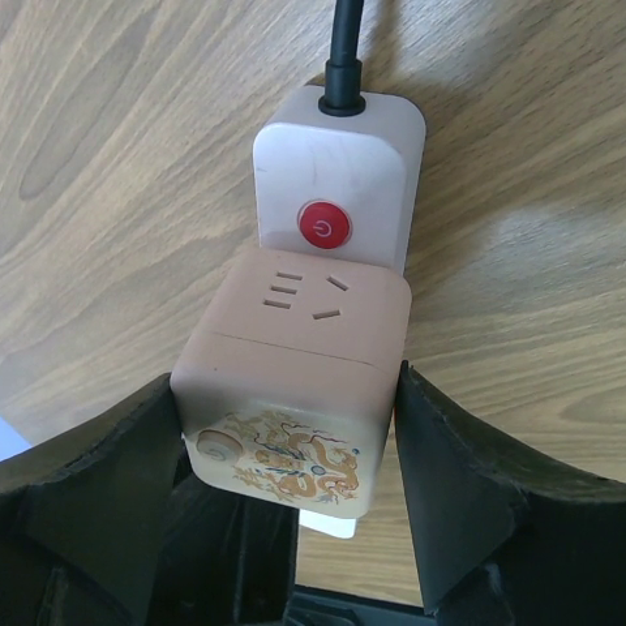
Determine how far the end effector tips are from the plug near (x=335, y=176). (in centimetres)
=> ~6.0 centimetres
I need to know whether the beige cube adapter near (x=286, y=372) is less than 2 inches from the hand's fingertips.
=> Yep
